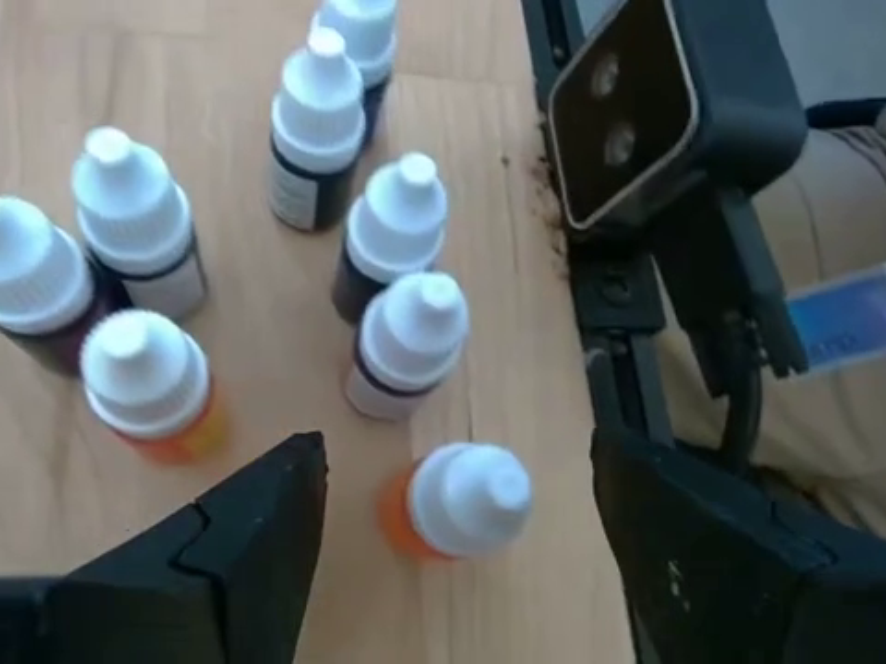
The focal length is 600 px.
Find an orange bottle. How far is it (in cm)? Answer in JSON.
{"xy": [454, 504], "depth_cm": 8.5}
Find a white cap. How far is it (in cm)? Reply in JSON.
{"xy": [15, 259], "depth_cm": 8.4}
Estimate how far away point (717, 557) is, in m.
0.07
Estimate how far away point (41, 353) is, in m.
0.10
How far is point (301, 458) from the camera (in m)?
0.09
